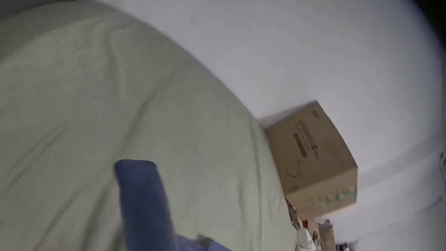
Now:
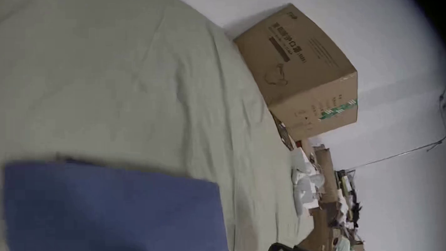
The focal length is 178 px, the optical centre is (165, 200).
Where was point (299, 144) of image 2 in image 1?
[305, 224]
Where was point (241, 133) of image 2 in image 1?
[262, 223]
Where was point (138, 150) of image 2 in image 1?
[218, 235]
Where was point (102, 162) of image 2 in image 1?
[206, 240]
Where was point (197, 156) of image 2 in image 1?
[240, 239]
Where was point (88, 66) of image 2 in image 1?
[197, 181]
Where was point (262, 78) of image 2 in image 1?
[283, 168]
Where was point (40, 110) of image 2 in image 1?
[182, 208]
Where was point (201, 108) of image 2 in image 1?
[243, 209]
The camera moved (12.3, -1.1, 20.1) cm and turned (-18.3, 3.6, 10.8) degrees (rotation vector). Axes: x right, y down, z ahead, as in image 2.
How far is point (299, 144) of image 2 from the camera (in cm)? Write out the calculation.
Same point in image 1: (305, 224)
Lens distortion: too large to triangulate
Estimated depth ≈ 94.6 cm
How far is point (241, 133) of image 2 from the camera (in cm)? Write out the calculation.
Same point in image 1: (262, 223)
Lens distortion: too large to triangulate
Estimated depth ≈ 35.8 cm
